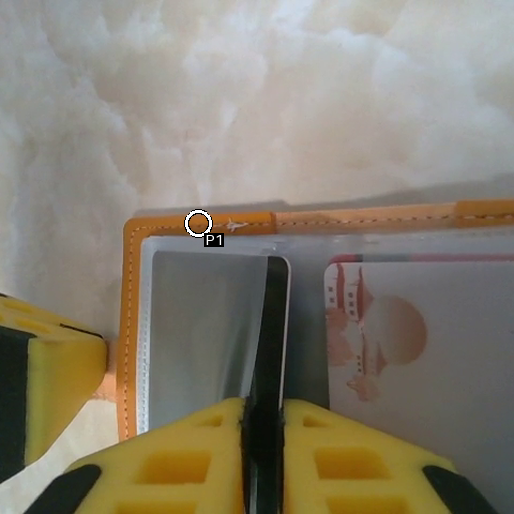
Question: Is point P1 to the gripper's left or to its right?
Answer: Left

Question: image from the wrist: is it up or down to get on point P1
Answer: Up

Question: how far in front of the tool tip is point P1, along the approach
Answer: 1.7 in

